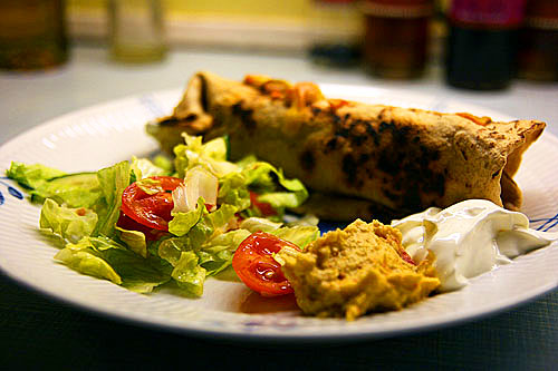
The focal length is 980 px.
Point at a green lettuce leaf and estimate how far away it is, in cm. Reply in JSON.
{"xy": [115, 264], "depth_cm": 36.7}
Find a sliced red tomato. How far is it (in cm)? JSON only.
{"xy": [261, 264], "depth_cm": 35.9}
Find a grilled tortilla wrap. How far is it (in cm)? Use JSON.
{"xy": [355, 146], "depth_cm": 42.4}
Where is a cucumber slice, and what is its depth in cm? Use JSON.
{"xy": [70, 189], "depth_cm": 40.8}
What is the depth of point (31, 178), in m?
0.409
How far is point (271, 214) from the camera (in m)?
0.424
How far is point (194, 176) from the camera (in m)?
0.393
